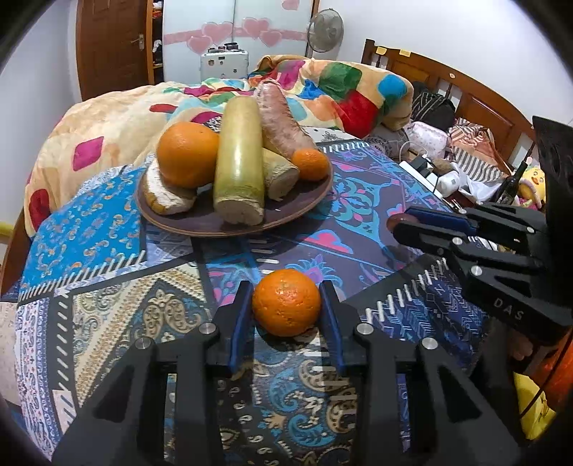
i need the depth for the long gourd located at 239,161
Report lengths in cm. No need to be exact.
About 13cm.
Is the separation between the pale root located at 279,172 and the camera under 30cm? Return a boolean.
true
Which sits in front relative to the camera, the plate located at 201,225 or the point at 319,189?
Looks like the plate located at 201,225.
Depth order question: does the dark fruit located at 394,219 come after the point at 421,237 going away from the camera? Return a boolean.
true
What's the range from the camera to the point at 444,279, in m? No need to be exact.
The camera is 0.15m from the point at 444,279.
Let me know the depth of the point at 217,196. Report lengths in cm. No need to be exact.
13cm from the camera.
